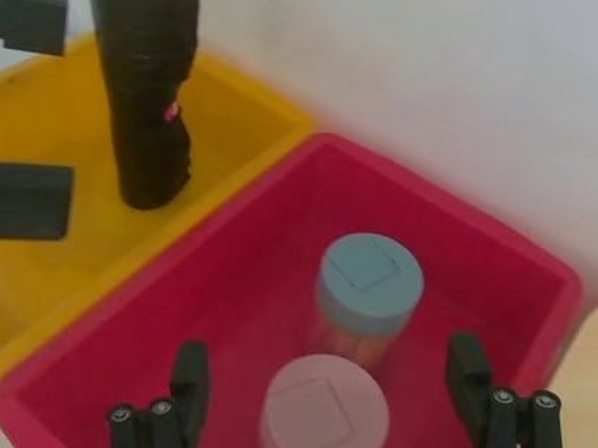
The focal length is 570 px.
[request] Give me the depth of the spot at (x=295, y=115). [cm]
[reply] 39.5 centimetres
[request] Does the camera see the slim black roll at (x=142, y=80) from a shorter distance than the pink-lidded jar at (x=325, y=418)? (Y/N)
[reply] N
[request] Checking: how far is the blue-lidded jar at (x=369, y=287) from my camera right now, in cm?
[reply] 26.9 centimetres
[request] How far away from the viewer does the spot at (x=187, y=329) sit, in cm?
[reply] 34.0 centimetres
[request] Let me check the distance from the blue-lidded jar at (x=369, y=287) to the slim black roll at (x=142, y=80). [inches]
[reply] 6.6 inches
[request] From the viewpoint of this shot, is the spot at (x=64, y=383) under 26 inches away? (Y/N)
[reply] Y
